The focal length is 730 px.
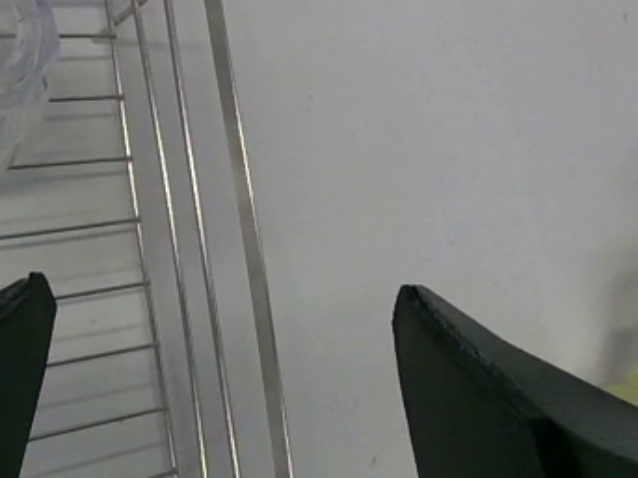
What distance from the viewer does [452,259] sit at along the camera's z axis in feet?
1.51

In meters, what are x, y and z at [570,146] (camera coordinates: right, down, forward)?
(0.173, -0.065, 0.519)

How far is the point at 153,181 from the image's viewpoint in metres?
0.37

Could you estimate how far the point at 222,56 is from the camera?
279 mm

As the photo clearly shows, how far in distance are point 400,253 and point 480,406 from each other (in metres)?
0.34

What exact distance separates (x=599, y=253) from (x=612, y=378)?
3.37 inches

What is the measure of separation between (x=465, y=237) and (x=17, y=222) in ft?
0.89

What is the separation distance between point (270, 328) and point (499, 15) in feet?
1.04

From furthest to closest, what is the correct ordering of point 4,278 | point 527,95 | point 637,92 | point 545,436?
1. point 637,92
2. point 527,95
3. point 4,278
4. point 545,436

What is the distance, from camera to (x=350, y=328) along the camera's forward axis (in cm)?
42.1

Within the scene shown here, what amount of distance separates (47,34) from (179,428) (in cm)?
21.0

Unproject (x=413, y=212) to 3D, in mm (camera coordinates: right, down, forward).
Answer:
(57, -16, 449)

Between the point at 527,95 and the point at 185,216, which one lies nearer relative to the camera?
the point at 185,216

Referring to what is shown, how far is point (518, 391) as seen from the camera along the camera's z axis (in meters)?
0.09

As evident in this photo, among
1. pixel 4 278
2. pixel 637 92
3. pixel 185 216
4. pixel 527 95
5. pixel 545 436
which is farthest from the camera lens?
pixel 637 92

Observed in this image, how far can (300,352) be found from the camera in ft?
1.33

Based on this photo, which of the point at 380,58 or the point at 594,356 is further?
the point at 594,356

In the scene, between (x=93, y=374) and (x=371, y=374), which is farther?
(x=371, y=374)

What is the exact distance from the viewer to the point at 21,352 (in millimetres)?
127

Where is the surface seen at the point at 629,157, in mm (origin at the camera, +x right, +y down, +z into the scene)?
(224, -60, 548)

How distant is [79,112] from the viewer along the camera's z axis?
1.155 ft

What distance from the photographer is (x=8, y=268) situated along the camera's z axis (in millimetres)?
331

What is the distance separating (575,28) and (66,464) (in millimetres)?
442
